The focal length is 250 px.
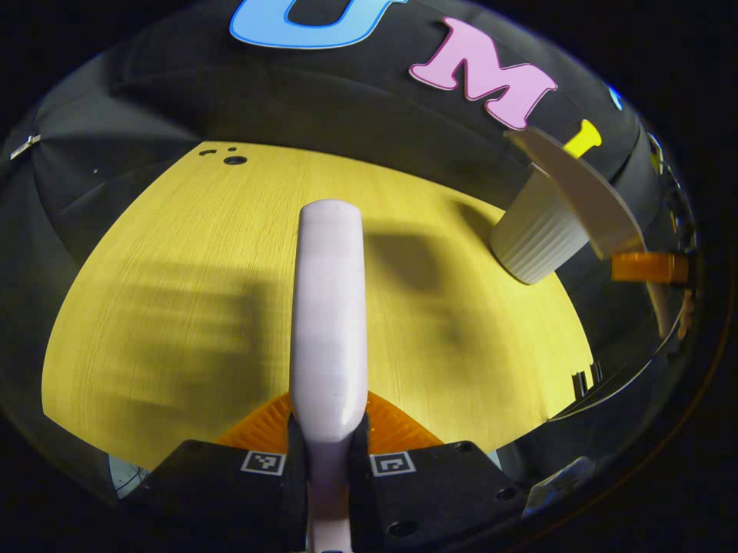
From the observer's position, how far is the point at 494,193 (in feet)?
2.157

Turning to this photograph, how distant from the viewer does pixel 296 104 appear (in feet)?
1.292

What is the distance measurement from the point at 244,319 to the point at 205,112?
0.558 meters

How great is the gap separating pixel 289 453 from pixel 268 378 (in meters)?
0.141

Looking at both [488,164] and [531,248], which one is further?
[488,164]

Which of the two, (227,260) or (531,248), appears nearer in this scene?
(227,260)

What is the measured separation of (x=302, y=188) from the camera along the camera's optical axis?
1.317ft

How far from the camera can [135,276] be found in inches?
7.42

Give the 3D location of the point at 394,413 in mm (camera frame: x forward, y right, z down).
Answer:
(105, 16, 77)

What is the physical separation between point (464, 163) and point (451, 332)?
52.3cm

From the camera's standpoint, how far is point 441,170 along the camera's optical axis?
0.593 meters

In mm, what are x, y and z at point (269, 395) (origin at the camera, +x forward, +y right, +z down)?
(181, -84, 120)

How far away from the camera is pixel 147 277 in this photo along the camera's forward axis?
195 millimetres

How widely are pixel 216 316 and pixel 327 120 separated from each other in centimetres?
50.7

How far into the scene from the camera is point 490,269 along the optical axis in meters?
0.448

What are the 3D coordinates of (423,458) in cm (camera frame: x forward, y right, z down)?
(6.3, 2.3, 7.1)

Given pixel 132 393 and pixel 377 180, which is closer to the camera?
pixel 132 393

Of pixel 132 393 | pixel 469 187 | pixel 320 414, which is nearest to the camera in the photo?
pixel 320 414

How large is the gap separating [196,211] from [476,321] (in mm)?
453

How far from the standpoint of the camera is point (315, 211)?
5.21 inches

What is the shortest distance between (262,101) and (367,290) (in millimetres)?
509

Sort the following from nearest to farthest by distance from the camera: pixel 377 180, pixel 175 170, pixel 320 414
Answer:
pixel 320 414
pixel 175 170
pixel 377 180

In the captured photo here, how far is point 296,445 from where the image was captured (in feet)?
0.242
